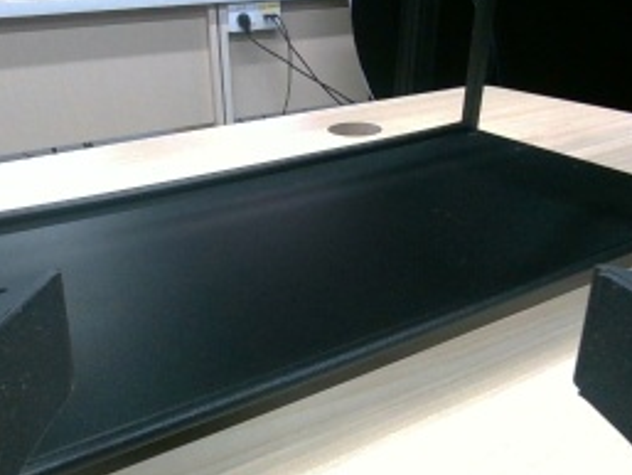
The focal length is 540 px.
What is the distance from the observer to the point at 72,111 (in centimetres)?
140.9

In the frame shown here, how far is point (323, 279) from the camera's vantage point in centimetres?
29.4

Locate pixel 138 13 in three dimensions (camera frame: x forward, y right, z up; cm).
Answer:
(139.6, -47.2, 59.6)

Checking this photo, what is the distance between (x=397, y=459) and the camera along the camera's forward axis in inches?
7.68

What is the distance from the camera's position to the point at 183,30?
1.47 meters

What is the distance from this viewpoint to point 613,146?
53.1cm

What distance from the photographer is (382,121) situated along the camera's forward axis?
60.9 cm

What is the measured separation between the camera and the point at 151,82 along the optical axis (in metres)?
1.48

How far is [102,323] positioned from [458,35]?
4.401ft

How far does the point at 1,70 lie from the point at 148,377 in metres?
1.38

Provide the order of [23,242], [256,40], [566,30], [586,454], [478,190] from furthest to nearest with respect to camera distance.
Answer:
[256,40], [566,30], [478,190], [23,242], [586,454]

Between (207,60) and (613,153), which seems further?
(207,60)

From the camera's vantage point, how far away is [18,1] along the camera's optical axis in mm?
1241

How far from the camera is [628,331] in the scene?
0.280 feet

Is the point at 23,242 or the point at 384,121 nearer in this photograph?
the point at 23,242

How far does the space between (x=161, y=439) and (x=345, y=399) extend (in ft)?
0.25

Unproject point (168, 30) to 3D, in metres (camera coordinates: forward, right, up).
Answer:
(1.449, -0.407, 0.569)

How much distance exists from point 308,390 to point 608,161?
1.294ft

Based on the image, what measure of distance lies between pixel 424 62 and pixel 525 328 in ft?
3.97

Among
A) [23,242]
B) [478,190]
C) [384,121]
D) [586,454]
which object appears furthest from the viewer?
[384,121]

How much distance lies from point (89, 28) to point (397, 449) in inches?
57.13

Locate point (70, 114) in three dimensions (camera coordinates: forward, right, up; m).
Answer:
(1.409, -0.669, 0.334)

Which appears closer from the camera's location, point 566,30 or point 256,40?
point 566,30
